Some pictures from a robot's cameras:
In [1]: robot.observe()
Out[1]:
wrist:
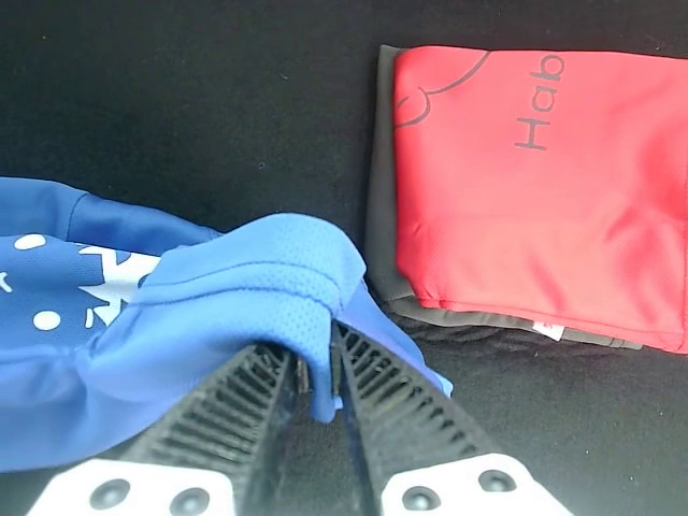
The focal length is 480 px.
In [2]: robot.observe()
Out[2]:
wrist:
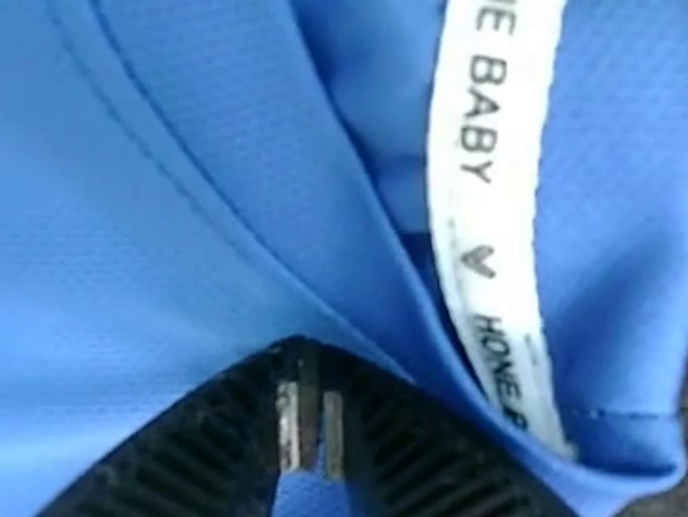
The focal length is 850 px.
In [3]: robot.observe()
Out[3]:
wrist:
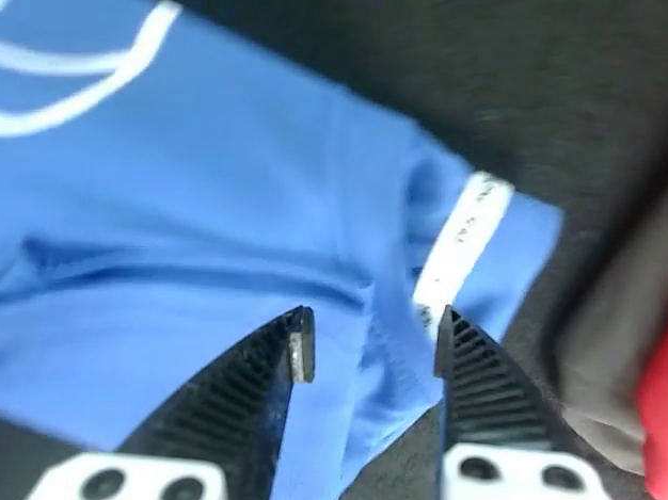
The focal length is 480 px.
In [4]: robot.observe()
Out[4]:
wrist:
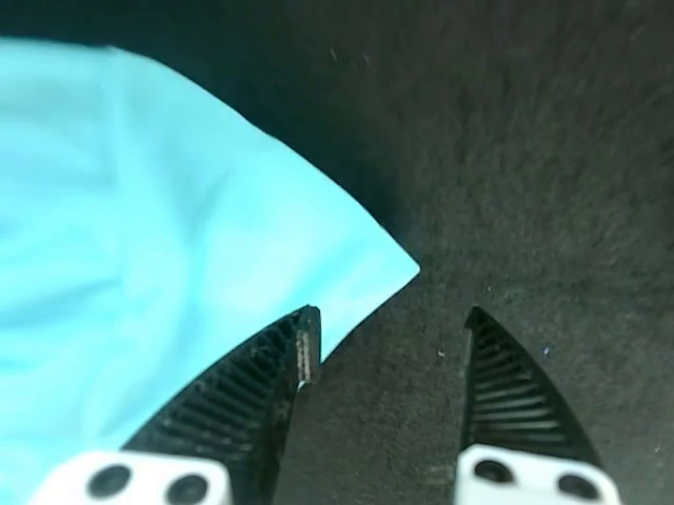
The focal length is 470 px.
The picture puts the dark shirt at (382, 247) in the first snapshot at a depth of 0.248 metres.
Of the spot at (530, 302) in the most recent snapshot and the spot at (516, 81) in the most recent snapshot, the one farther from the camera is the spot at (530, 302) in the most recent snapshot.
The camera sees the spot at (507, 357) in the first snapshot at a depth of 0.273 metres.
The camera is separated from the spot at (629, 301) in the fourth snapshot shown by 0.159 metres.
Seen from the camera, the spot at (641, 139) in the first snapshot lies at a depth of 0.245 metres.
